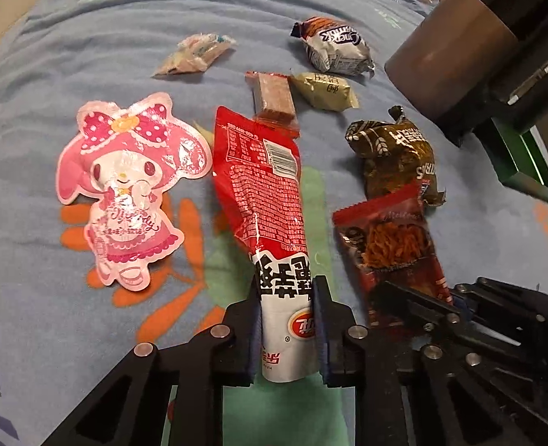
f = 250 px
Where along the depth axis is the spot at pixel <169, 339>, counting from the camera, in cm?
From the lens, the spot at pixel <169, 339> is about 11.0 centimeters away.

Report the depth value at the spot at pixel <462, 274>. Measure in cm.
The spot at pixel <462, 274> has a depth from the camera of 16.0 centimeters.

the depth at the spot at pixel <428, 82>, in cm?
The spot at pixel <428, 82> is at a depth of 20.2 centimeters.

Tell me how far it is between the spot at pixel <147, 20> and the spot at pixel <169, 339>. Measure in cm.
The spot at pixel <147, 20> and the spot at pixel <169, 339> are 28.7 centimeters apart.

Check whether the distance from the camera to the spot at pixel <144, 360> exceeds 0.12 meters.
no

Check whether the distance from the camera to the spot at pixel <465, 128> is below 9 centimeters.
no

